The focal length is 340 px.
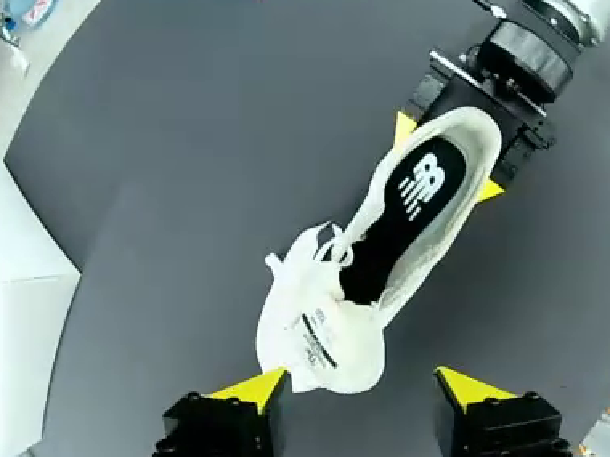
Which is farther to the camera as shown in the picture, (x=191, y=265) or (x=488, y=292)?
(x=191, y=265)

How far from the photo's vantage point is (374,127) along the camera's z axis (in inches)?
12.97

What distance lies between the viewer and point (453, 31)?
32.4cm

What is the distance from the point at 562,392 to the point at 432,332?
201mm

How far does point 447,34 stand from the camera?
0.33 meters

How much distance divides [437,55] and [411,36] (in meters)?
0.11

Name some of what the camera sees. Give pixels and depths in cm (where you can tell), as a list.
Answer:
- shoe (320, 332)
- dark insole (408, 210): 28.5 cm

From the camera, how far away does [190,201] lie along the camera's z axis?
35.1cm

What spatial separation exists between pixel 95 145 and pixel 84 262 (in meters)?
0.15

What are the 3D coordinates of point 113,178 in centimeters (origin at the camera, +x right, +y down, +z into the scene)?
(-23.8, -6.1, 36.6)

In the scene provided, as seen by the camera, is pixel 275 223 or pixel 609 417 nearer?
pixel 275 223

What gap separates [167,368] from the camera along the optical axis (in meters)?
0.35

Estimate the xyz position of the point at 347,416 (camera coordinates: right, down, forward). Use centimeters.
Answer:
(3.9, 19.9, 31.9)

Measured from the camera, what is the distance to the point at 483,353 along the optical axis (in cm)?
30.3

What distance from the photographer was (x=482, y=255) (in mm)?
309

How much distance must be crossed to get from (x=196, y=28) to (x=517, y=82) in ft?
1.21

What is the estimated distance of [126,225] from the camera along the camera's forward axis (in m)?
0.36

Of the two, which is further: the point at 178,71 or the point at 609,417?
the point at 609,417
